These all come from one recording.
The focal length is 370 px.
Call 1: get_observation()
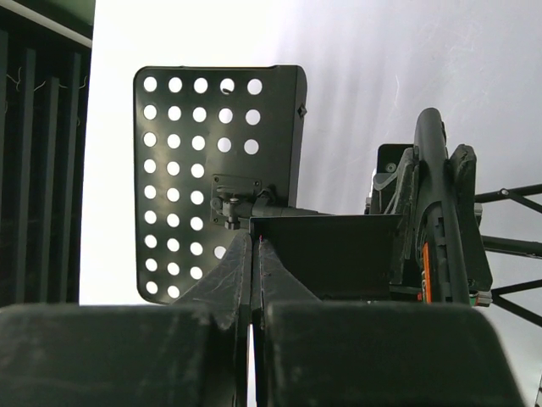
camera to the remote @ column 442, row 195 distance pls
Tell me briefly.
Around 0.15 meters.
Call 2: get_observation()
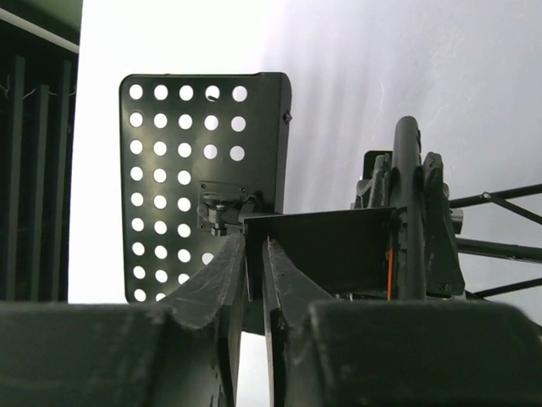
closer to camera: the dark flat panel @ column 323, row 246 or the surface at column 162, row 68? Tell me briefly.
Looks like the dark flat panel @ column 323, row 246.
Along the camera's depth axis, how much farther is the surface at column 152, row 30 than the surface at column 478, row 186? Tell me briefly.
Around 0.11 meters deeper.
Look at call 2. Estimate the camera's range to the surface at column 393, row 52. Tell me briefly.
About 0.62 meters.
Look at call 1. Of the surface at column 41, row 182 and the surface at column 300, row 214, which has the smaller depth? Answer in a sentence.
The surface at column 300, row 214 is closer to the camera.
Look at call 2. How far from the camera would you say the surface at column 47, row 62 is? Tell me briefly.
Around 2.05 meters.
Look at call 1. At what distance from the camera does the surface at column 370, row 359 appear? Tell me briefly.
About 0.03 meters.
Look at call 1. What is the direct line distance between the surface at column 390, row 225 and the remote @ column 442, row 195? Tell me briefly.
About 0.02 meters, straight-line.
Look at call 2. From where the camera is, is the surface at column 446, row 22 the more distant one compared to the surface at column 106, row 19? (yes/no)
No
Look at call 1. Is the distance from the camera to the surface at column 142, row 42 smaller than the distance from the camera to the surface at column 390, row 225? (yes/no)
No
